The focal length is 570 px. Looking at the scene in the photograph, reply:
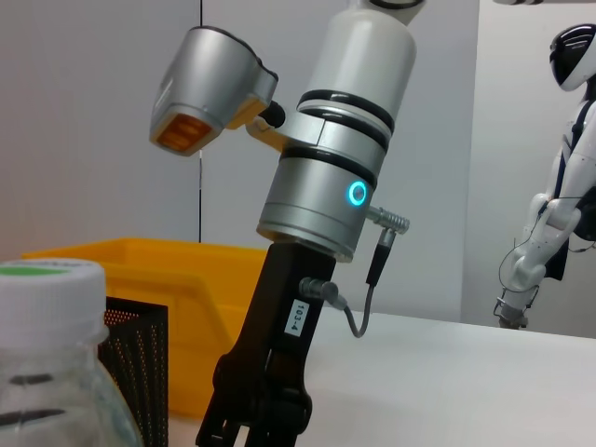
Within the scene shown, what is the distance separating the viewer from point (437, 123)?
78.4 centimetres

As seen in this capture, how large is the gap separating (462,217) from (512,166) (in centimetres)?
179.4

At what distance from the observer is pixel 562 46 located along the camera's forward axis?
6.114 feet

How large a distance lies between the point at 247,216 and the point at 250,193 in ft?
0.12

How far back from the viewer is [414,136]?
2.605 feet

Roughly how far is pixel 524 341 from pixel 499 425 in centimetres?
24.6

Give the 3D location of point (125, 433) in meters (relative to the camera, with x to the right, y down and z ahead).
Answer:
(-0.045, 0.056, 0.155)

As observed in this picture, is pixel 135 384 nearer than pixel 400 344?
Yes

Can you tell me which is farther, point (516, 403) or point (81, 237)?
point (81, 237)

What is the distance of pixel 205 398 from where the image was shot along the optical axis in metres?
0.45

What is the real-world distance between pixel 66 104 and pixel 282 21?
1.182 ft

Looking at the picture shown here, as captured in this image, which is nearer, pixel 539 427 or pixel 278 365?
pixel 278 365

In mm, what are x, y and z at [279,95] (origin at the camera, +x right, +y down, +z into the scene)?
(-18, -196, 847)

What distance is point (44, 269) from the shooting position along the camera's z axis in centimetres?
13.9

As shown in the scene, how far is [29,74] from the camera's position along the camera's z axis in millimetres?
565

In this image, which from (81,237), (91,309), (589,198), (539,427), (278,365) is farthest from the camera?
(589,198)

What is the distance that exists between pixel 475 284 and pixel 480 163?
530 mm

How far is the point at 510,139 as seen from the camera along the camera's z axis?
2417 mm

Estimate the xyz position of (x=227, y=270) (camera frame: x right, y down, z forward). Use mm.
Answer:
(-65, 45, 571)

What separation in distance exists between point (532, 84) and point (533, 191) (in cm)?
44.4

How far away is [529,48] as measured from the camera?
93.11 inches

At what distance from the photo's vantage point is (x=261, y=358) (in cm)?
32.0

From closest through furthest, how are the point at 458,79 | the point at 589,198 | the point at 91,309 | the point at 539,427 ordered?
the point at 91,309 → the point at 539,427 → the point at 458,79 → the point at 589,198
